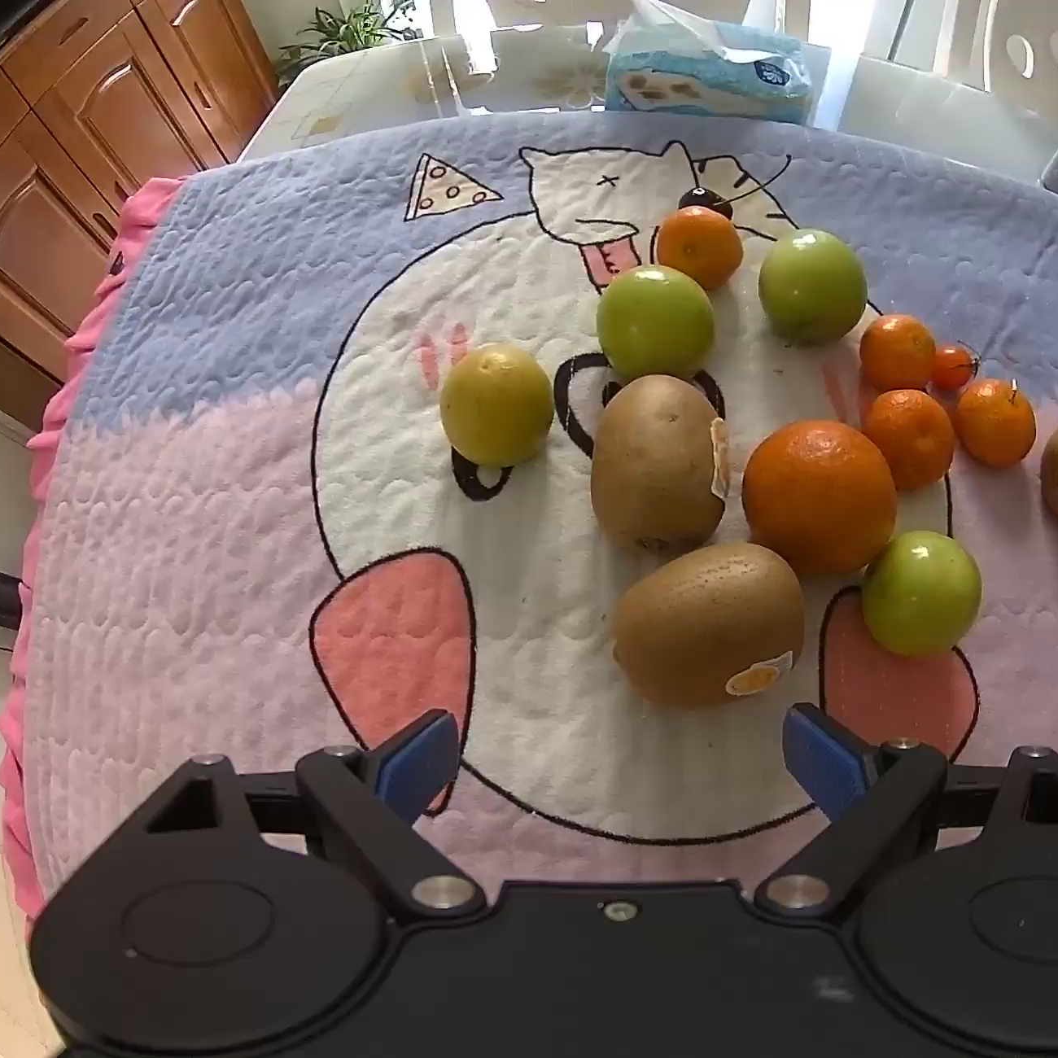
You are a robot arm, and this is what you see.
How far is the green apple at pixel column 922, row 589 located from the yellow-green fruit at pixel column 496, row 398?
approximately 16.3 centimeters

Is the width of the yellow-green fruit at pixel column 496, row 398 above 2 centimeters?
yes

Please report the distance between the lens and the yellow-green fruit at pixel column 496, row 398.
approximately 20.7 centimeters

